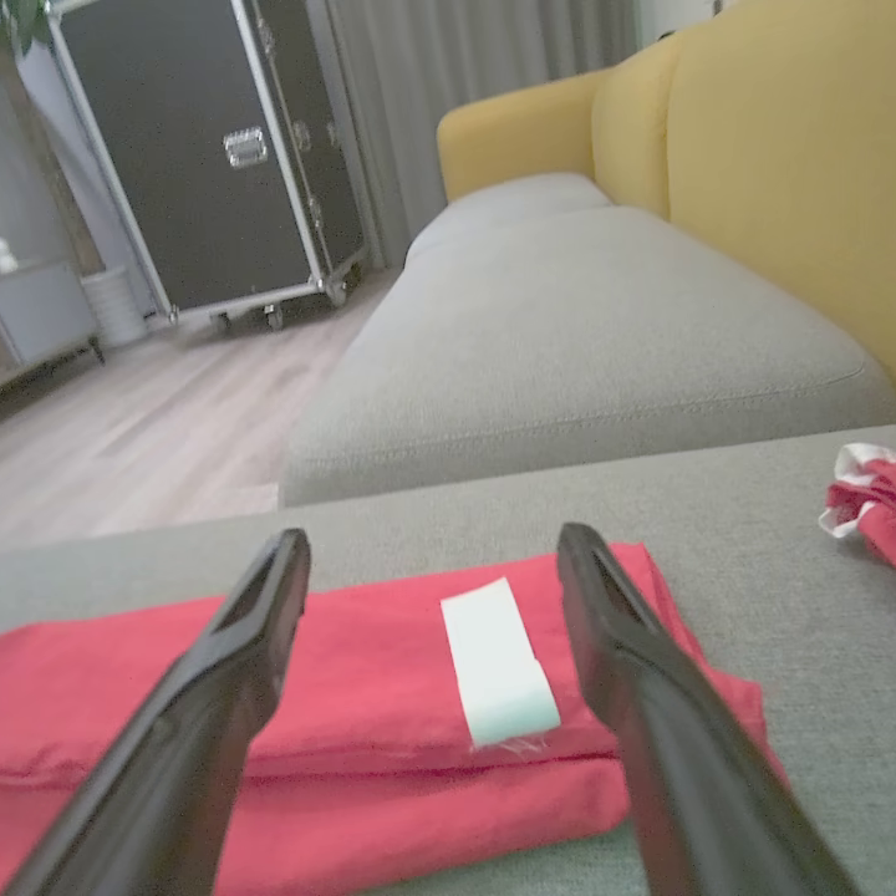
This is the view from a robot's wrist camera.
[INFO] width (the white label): 1.0in
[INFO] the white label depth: 7.5in
